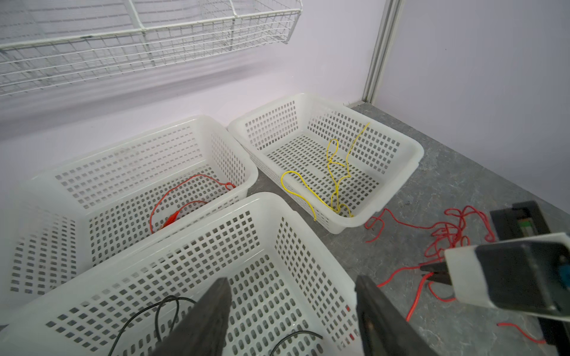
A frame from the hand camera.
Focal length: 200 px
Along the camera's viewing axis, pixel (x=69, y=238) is 0.352 m out.
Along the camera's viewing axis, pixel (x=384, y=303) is 0.069 m out.
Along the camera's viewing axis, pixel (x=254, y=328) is 0.284 m out.
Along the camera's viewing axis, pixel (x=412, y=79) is 0.633 m out.
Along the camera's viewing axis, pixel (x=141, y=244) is 0.262 m out.
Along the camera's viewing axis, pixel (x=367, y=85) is 0.749 m out.
